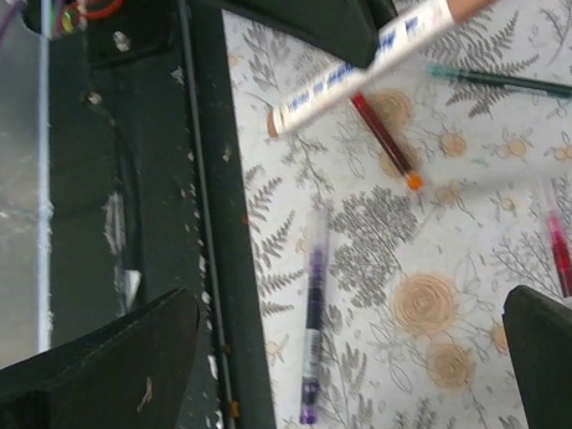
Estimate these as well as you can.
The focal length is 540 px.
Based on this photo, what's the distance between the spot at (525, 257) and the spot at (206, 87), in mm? About 281 millimeters
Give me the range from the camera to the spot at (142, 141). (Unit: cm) About 44.3 centimeters
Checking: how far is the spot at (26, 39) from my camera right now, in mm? About 520 millimeters
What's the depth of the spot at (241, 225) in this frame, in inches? About 15.7 inches
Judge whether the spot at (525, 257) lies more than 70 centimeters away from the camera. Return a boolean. False
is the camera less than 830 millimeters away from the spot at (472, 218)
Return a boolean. True
